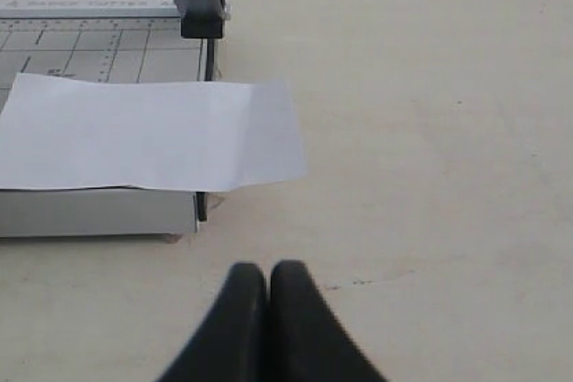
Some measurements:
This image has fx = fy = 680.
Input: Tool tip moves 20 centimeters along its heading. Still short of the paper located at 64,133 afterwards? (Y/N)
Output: Y.
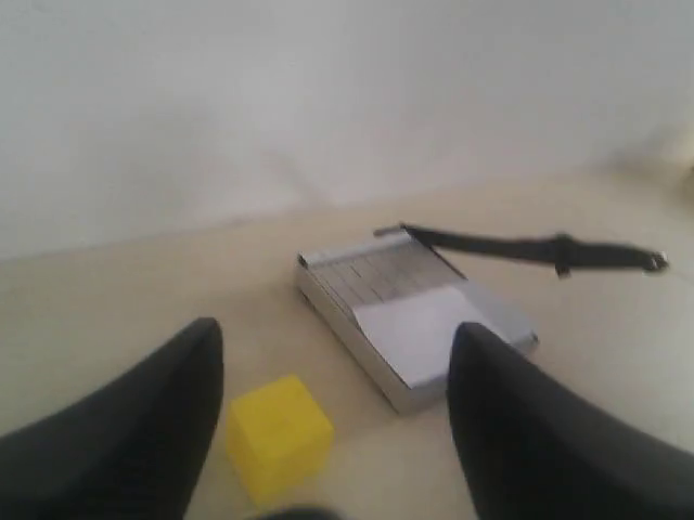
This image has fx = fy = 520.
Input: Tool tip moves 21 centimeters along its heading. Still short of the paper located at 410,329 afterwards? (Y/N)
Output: Y.
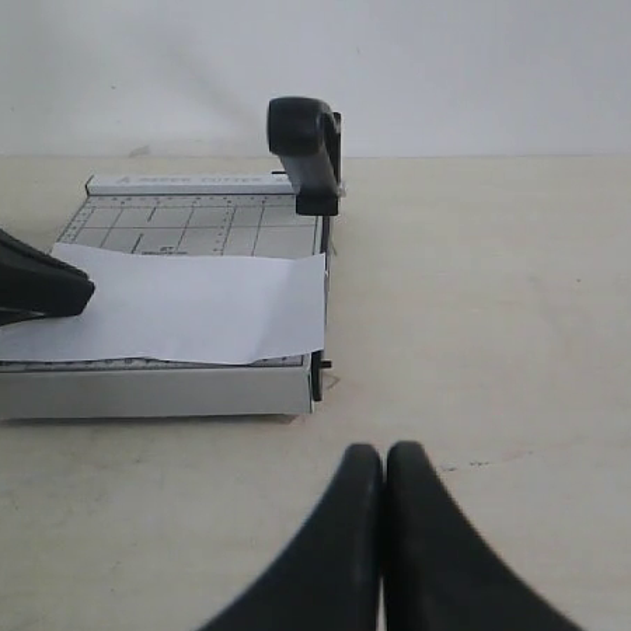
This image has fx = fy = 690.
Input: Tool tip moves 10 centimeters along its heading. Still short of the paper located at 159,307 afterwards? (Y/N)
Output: Y.
